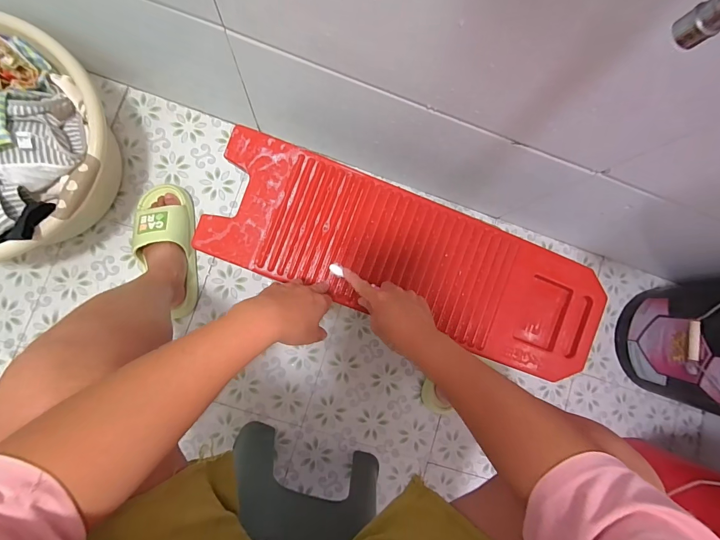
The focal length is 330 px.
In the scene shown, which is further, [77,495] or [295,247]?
[295,247]

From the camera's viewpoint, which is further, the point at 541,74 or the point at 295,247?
the point at 295,247

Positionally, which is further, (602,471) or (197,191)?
(197,191)

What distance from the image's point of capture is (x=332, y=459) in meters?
0.736

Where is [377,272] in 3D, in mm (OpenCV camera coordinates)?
(27, 3, 491)

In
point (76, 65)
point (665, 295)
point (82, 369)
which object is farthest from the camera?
point (665, 295)

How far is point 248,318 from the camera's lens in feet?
0.961

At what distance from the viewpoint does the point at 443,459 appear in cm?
75.5

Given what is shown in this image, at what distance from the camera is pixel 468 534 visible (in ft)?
1.111

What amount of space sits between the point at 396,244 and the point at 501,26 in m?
0.280

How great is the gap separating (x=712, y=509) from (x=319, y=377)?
0.721 m

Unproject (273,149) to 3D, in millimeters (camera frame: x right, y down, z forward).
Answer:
(-129, -179, 483)

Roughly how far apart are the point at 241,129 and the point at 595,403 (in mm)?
1006

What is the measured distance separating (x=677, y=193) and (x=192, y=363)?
1.054 m

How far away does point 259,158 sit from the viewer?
0.482 metres

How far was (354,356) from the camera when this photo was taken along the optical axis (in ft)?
2.453

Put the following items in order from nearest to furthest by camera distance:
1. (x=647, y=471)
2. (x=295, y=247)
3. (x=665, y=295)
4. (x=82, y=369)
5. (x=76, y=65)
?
(x=82, y=369)
(x=647, y=471)
(x=295, y=247)
(x=76, y=65)
(x=665, y=295)

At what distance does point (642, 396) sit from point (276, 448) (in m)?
0.928

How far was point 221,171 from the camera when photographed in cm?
74.0

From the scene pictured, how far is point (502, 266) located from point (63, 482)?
53.4 centimetres

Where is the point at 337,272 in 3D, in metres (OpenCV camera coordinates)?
(-0.032, 0.004, 0.472)

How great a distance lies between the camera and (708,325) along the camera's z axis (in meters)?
0.680

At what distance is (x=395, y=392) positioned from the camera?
0.758m
